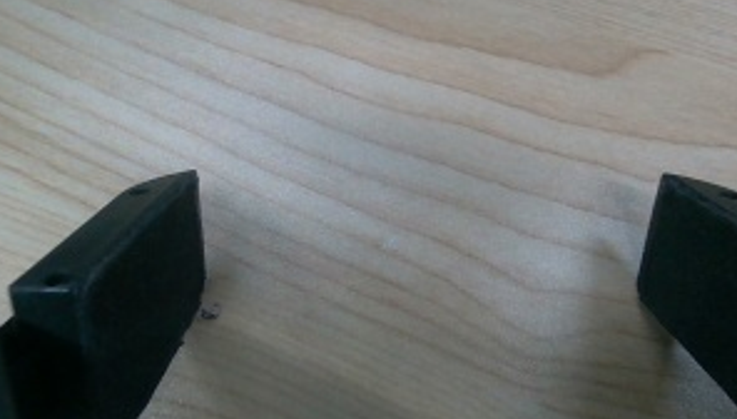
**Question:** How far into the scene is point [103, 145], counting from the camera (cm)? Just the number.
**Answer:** 11.7

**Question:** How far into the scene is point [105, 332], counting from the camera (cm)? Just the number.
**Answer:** 6.3

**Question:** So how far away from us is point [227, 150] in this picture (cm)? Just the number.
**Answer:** 11.6

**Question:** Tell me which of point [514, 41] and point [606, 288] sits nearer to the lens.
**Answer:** point [606, 288]

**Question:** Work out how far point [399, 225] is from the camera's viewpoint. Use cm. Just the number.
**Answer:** 10.9

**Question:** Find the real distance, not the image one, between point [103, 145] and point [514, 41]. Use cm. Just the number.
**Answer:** 9.6

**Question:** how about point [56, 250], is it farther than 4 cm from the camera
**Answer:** yes

